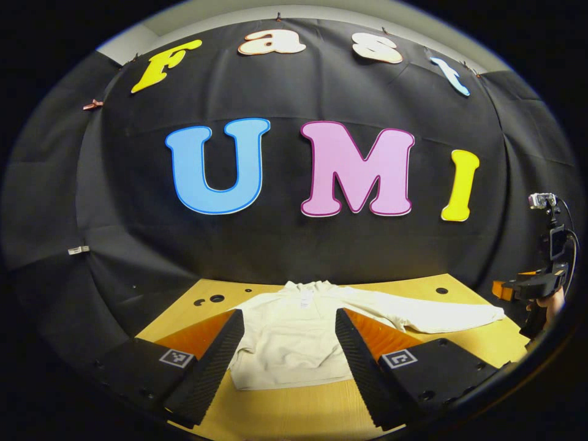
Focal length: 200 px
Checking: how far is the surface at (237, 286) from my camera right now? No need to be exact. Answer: 67 cm
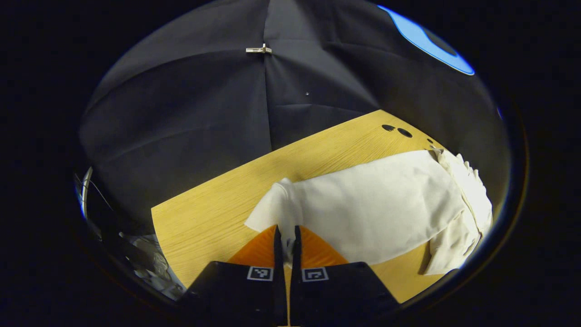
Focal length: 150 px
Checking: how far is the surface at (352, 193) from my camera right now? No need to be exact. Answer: 19 cm
